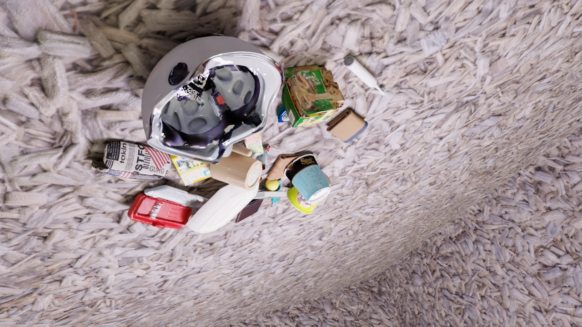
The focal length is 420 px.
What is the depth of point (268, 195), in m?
1.292
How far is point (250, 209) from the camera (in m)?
1.354
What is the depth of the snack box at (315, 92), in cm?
94.2
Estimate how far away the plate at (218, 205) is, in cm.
120.8
